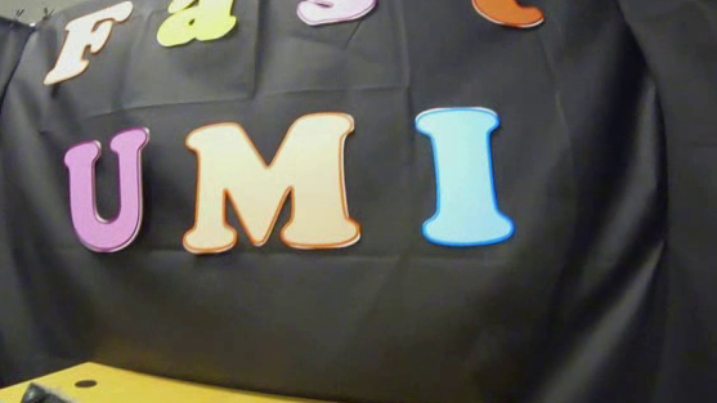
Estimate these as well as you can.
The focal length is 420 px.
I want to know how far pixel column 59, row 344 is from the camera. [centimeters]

78.2

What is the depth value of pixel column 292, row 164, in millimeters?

798

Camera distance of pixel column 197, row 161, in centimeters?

82.3

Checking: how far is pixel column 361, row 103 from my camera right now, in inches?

32.2

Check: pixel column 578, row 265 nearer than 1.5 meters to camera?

yes

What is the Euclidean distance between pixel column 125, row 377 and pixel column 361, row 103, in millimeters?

827

